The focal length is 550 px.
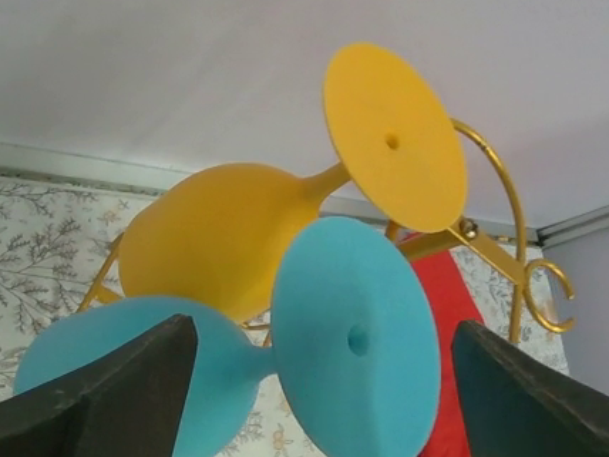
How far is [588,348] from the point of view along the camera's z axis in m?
0.859

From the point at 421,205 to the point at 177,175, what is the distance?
0.395 meters

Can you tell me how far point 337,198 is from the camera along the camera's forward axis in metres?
0.670

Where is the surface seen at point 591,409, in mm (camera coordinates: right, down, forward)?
(45, 28, 82)

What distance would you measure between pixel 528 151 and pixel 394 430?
0.523 meters

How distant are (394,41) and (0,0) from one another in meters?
0.243

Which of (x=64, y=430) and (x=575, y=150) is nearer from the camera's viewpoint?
(x=64, y=430)

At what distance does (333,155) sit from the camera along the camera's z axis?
564 millimetres

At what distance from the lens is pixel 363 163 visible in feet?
0.617

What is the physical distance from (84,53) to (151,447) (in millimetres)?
322

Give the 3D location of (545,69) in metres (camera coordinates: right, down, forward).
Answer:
(0.196, -0.130, 0.446)

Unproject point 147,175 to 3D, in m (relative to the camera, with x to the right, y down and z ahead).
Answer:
(-0.148, -0.049, 0.534)

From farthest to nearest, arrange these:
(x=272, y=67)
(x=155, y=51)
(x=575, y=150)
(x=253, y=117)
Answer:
(x=575, y=150) > (x=253, y=117) > (x=272, y=67) > (x=155, y=51)

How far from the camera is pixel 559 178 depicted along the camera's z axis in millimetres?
706

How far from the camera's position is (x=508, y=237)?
863 millimetres

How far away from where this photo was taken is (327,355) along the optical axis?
0.150 meters

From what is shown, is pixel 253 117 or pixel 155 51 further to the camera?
pixel 253 117

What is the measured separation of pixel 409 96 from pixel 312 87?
233 mm

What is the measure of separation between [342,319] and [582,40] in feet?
1.201

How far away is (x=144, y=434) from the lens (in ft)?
0.363

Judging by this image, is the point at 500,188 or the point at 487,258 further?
the point at 500,188

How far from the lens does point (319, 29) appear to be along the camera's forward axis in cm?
37.1

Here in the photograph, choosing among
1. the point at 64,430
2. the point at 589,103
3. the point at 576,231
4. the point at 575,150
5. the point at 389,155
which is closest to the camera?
the point at 64,430
